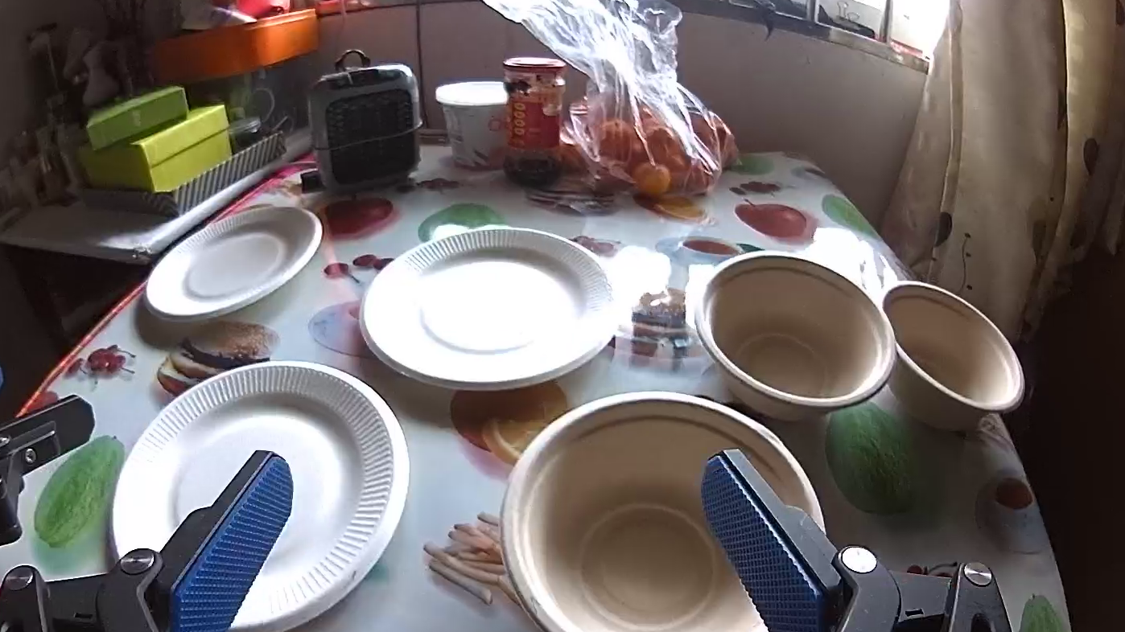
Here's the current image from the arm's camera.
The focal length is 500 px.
**Where would you grab the mid bowl seen at <793, 333>, its right or left side, to pull it out toward the nearest side edge of the image?**
right

**Which way should the mid bowl seen at <793, 333> slide to get closer to the centre of the photo, left or right?**
left

